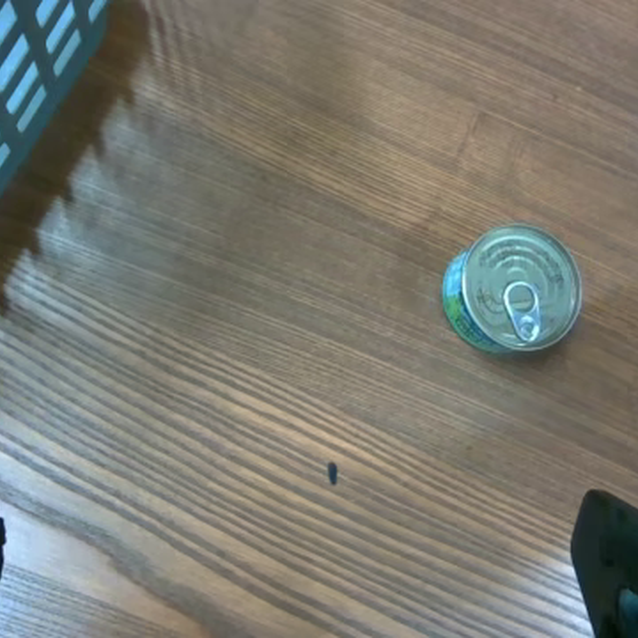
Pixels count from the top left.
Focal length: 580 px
quick check: the can left or right of the tool tip
Answer:
right
how far ahead of the gripper tips is the can along its axis
(Unit: centimeters) A rough figure will do.
Answer:
24 cm
